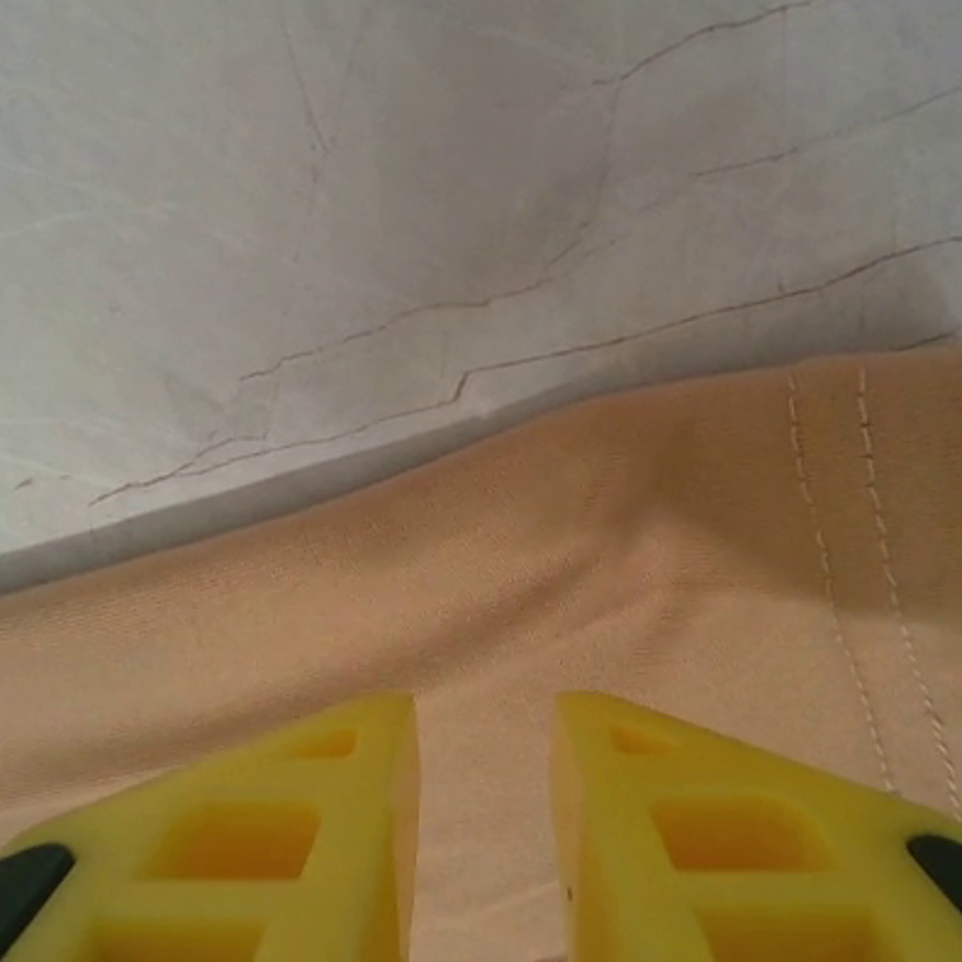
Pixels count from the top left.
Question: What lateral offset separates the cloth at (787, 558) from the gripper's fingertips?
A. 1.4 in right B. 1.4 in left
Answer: A. 1.4 in right

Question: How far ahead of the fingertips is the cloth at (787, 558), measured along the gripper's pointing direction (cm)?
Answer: 2.0 cm.

